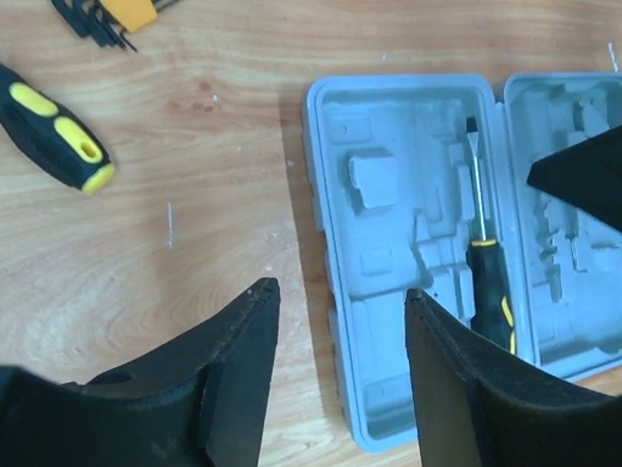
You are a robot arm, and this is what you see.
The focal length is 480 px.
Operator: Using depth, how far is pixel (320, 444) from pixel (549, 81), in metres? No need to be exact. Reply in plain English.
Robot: Just about 0.27m.
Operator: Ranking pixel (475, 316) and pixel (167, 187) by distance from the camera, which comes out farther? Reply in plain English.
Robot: That would be pixel (475, 316).
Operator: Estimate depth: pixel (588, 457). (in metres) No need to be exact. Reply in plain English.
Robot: Looks like 0.04m.
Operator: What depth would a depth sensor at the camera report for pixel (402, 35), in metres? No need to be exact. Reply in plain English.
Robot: About 0.29m from the camera.
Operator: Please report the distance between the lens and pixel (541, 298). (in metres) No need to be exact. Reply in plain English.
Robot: 0.30m.
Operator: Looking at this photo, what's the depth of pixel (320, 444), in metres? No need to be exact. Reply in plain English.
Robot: About 0.27m.
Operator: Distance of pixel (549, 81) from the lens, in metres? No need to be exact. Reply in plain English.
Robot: The camera is 0.30m from pixel (549, 81).
